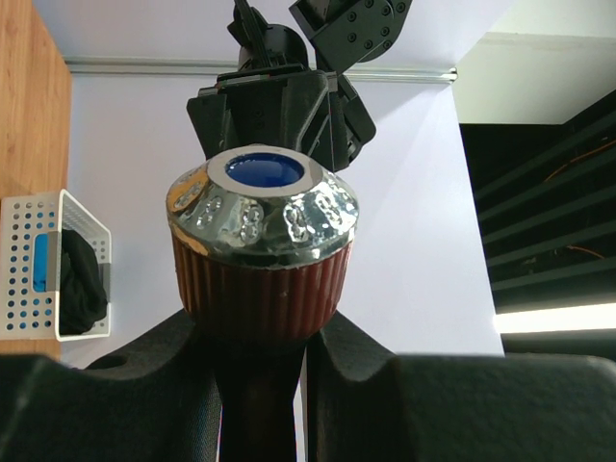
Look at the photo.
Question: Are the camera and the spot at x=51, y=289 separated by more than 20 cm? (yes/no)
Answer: yes

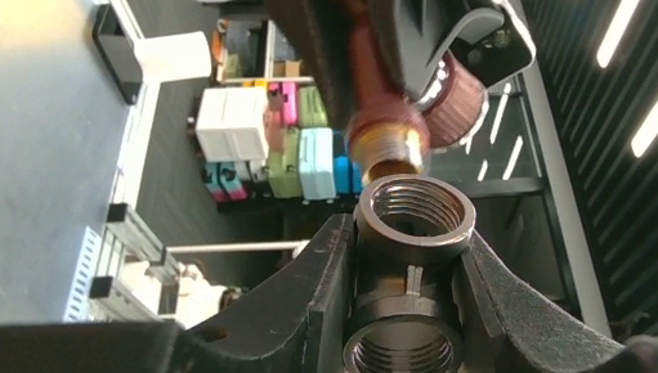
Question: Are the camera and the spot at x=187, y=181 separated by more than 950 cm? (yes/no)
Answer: no

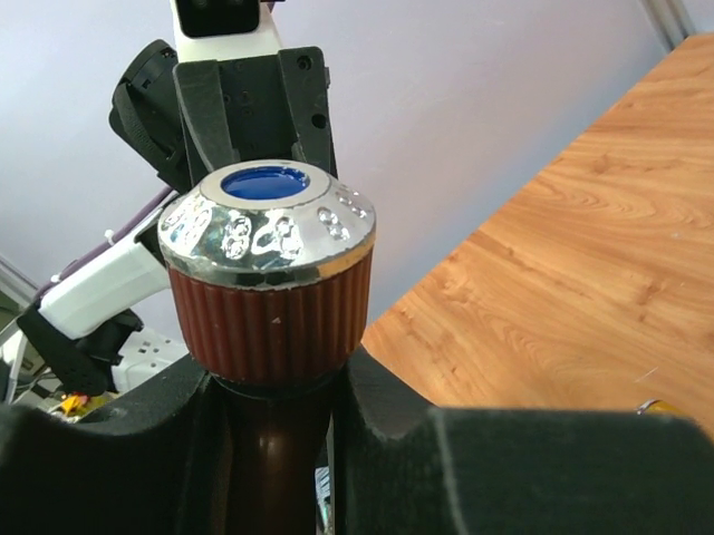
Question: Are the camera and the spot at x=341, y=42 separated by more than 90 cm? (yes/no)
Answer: no

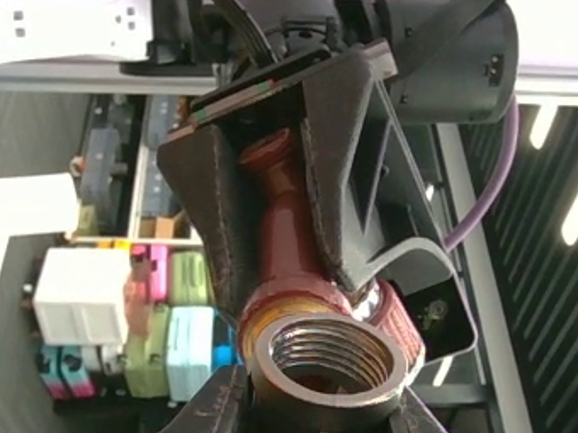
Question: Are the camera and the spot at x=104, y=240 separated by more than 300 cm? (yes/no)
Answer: yes

